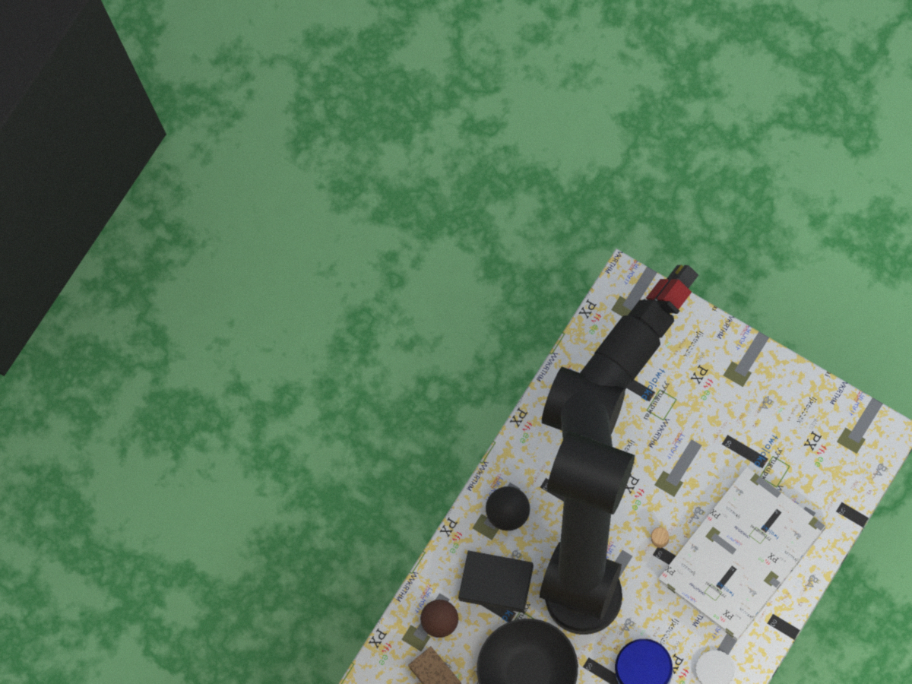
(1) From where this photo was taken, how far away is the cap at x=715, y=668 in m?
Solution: 5.26 meters
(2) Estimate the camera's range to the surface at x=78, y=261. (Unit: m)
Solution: 6.20 meters
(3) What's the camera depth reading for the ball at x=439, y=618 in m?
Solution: 5.27 meters
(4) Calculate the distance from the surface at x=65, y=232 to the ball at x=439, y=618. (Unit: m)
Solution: 1.17 meters
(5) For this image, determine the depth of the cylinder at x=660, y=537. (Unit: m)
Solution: 5.31 meters
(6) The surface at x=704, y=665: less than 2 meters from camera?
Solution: no
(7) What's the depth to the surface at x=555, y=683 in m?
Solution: 5.28 meters
